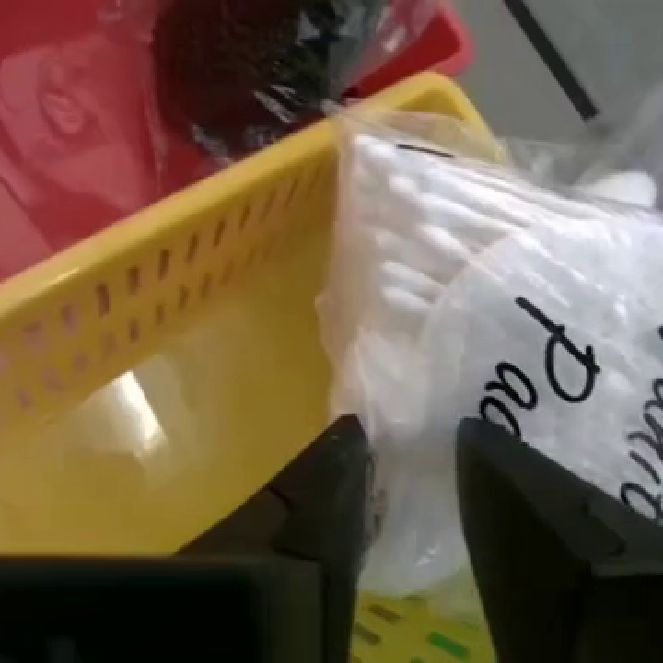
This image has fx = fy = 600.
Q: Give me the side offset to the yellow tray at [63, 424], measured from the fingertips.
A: 0.081 m left.
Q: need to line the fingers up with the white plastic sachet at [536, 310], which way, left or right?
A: Right.
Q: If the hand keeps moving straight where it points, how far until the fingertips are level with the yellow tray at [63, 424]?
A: 0.032 m.
